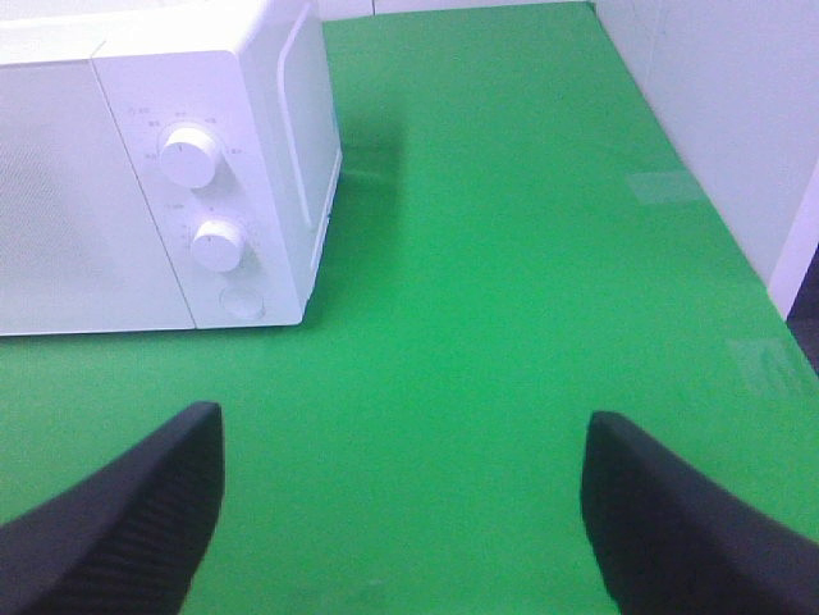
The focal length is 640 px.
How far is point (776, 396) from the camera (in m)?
0.476
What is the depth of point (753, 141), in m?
0.583
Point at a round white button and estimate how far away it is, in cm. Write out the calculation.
Location: (188, 154)
Opposite edges: (177, 183), (203, 131)
Apparent size = √((203 − 177)² + (183 − 131)²) = 58 px
Real size ≈ 4.0 cm
Distance = focal length × real size ÷ apparent size = 640 × 4.0 ÷ 58 = 44.1 cm
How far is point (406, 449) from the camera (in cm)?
45.9
